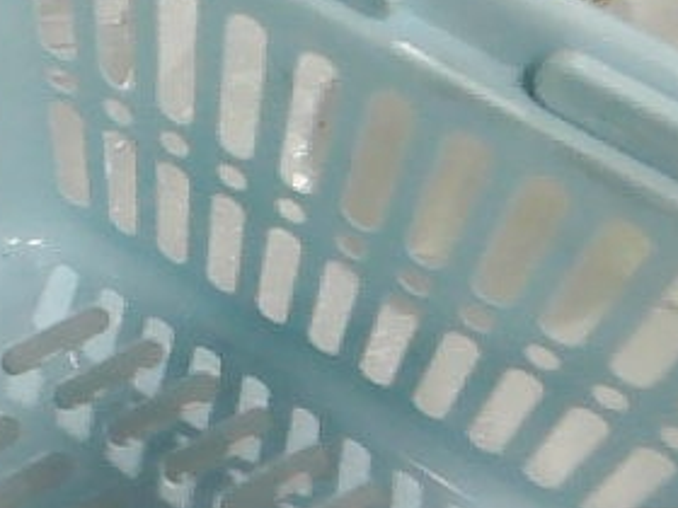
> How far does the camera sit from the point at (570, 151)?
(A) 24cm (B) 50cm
(A) 24cm
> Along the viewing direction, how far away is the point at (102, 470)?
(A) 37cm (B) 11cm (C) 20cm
(A) 37cm
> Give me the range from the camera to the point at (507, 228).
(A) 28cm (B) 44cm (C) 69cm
(A) 28cm
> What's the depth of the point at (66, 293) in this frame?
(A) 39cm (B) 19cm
(A) 39cm
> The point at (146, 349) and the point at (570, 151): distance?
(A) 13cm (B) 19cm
(B) 19cm
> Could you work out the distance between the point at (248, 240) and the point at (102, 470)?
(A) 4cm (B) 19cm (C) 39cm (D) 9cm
(D) 9cm
